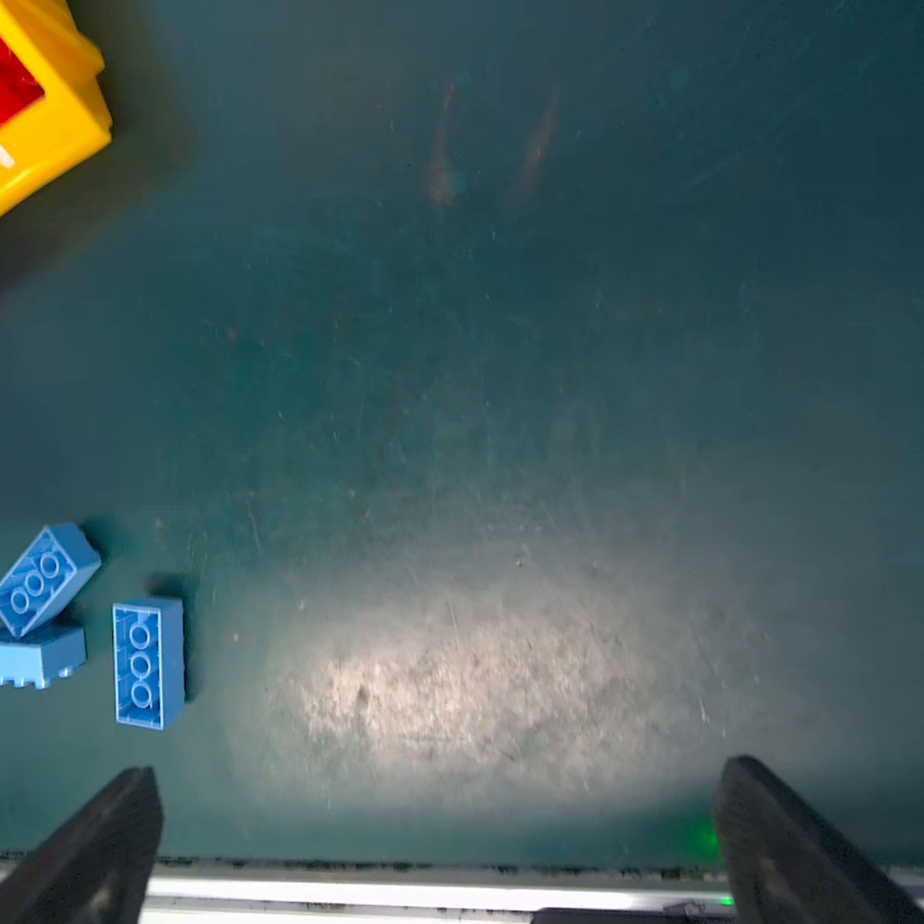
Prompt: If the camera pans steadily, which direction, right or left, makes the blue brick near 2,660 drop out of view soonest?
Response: Right.

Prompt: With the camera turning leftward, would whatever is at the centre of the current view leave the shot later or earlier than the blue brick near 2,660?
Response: Earlier.

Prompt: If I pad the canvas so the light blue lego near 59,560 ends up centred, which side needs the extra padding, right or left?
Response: Left.

